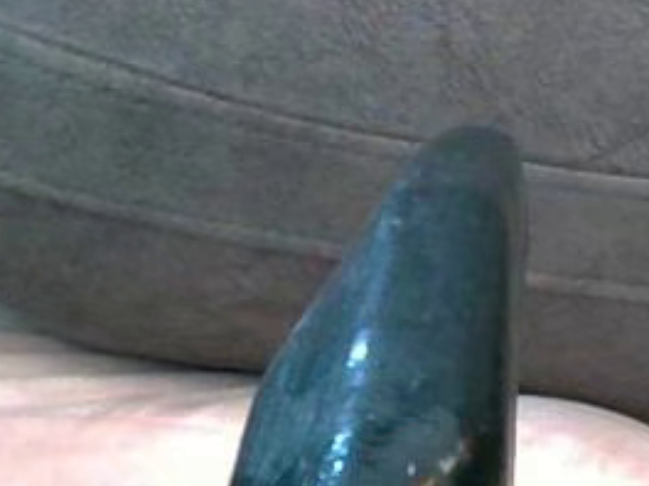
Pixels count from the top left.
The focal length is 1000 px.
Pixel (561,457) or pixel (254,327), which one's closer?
Looking at pixel (254,327) and pixel (561,457), what sits nearer the lens is pixel (561,457).
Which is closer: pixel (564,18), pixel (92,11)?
Between pixel (92,11) and pixel (564,18), the nearer to the camera turns out to be pixel (564,18).
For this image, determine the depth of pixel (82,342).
The distance between the lens and pixel (82,342) is 0.352 m.
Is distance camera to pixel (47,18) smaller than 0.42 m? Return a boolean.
True
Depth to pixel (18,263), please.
As far as I can tell, pixel (18,263) is 0.307 m from the camera.
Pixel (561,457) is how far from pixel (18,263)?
The distance separating pixel (18,263) and pixel (561,457) is roughly 0.168 m.
